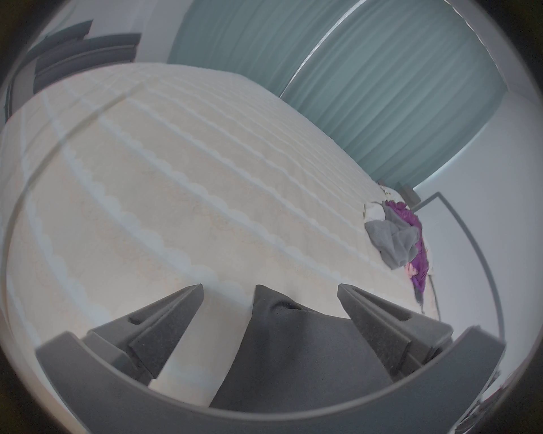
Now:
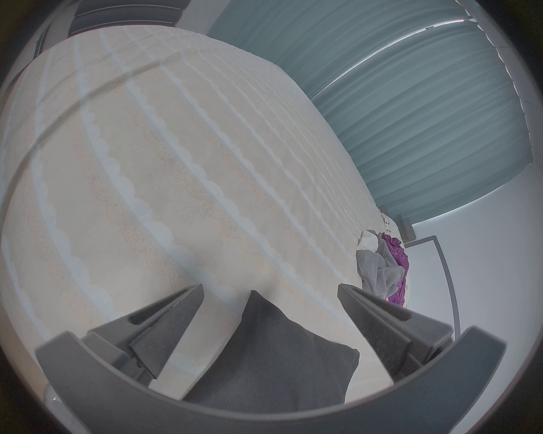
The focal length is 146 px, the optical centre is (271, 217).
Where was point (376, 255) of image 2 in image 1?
[385, 223]
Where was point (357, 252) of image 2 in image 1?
[365, 224]
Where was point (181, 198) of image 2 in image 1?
[166, 203]
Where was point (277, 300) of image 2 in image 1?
[291, 287]
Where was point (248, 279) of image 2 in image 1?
[252, 269]
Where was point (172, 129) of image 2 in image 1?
[148, 147]
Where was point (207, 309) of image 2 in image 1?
[212, 309]
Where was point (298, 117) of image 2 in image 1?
[269, 114]
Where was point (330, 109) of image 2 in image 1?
[302, 100]
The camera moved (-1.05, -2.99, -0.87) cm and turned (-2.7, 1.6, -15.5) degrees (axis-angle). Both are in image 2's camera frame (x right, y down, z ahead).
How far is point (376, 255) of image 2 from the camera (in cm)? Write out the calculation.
Same point in image 1: (385, 223)
Lens distortion: too large to triangulate
Estimated depth: about 37.4 cm
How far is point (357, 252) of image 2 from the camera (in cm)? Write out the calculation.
Same point in image 1: (365, 224)
Lens distortion: too large to triangulate
Estimated depth: about 38.6 cm
